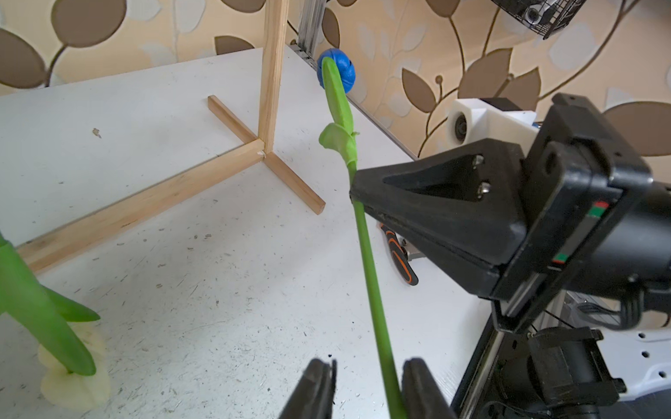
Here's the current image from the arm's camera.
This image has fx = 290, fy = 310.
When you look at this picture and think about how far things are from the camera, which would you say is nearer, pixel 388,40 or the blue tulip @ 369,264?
blue tulip @ 369,264
